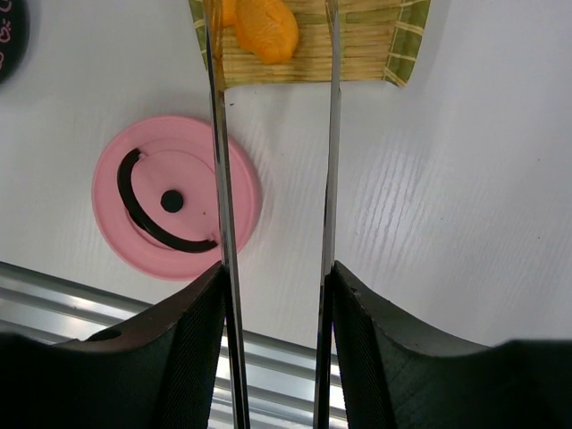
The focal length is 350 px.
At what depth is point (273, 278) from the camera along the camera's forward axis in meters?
0.281

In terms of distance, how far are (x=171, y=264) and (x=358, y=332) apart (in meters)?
0.207

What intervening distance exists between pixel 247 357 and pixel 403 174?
19.6 centimetres

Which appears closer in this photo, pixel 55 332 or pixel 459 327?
pixel 459 327

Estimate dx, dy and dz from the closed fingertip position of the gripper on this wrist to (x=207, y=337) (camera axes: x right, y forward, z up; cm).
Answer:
(-2.0, -4.5, -1.6)

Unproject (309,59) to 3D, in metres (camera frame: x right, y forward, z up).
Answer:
(0.015, 0.226, 0.102)

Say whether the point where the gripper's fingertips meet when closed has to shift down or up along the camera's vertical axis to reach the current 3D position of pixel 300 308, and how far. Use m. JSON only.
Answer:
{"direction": "down", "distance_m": 0.054}

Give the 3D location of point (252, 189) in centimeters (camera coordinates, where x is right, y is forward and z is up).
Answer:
(-2.4, 24.9, 2.0)

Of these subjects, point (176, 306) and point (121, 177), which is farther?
point (121, 177)

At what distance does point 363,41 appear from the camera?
22.1 cm

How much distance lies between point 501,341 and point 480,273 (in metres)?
0.062

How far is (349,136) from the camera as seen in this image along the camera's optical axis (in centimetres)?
25.6

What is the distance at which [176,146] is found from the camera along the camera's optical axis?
249 millimetres

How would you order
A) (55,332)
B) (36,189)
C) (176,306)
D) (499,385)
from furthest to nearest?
(55,332) > (36,189) > (176,306) > (499,385)

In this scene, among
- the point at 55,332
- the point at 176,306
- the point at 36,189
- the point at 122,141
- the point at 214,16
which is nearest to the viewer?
the point at 176,306

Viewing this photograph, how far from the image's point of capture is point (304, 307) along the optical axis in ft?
0.932

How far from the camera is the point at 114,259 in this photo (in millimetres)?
286

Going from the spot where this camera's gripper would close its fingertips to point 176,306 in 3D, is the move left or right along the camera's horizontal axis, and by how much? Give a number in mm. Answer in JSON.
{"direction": "left", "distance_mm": 25}

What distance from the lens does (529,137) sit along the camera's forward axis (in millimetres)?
249

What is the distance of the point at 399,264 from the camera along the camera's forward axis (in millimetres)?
272

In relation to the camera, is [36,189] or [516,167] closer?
[516,167]

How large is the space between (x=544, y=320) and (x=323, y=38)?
0.271 meters

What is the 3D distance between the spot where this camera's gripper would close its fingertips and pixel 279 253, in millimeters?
128

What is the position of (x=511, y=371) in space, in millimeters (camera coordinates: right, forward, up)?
(24, 36, -16)

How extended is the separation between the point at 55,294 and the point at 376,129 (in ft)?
0.967

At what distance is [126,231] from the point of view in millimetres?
262

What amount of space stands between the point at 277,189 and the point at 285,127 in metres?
0.046
